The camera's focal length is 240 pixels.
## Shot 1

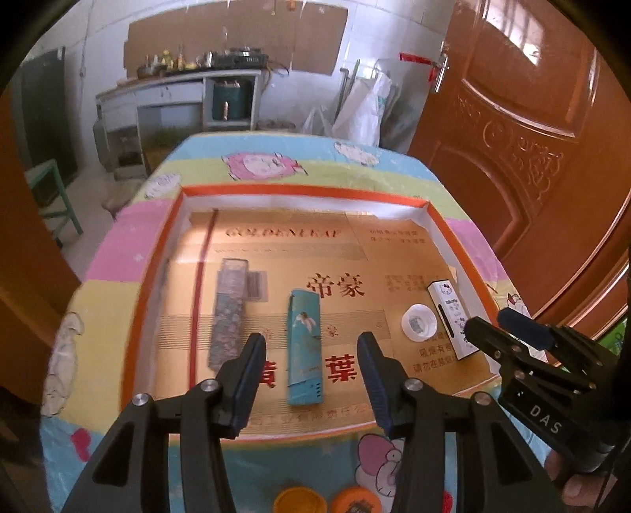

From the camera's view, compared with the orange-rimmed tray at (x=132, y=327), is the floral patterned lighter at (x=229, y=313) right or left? right
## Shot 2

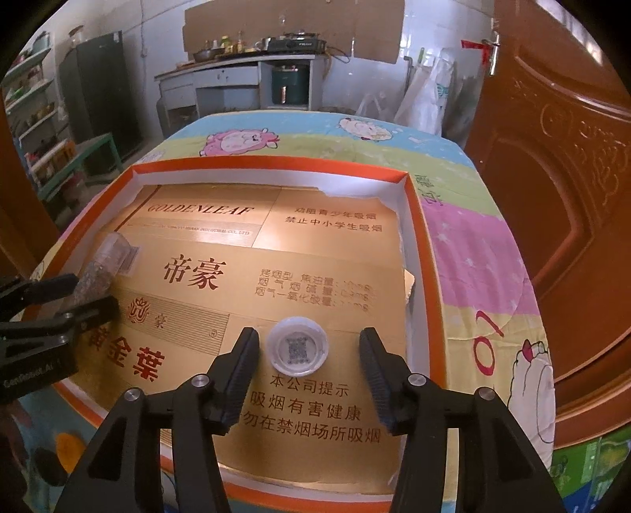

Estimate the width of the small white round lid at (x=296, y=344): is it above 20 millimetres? yep
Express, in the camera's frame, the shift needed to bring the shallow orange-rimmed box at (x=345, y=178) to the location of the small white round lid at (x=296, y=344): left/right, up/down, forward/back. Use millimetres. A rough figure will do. left: 37; down: 116; back: 83
